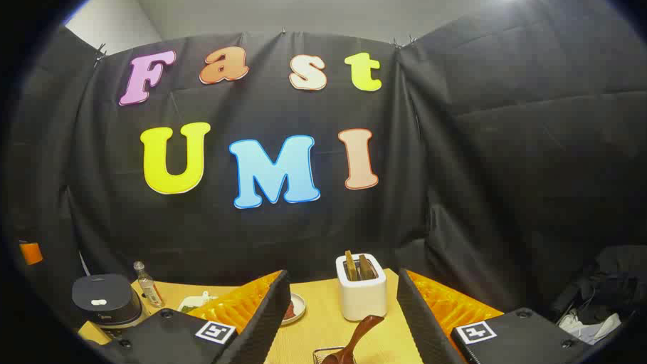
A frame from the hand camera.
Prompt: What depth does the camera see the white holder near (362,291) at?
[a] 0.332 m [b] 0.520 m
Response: b

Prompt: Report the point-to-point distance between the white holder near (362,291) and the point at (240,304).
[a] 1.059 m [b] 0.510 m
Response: b

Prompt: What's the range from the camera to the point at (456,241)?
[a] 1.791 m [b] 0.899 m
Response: b

